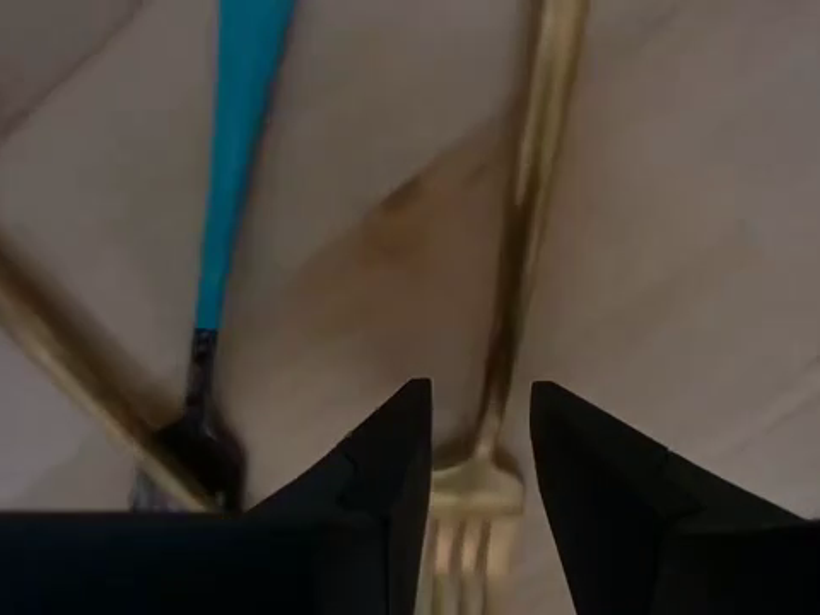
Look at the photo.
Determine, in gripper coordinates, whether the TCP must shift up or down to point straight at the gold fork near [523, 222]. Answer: up
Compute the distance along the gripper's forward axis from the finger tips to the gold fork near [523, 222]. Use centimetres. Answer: 0.6
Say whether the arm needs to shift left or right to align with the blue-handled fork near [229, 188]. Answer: left
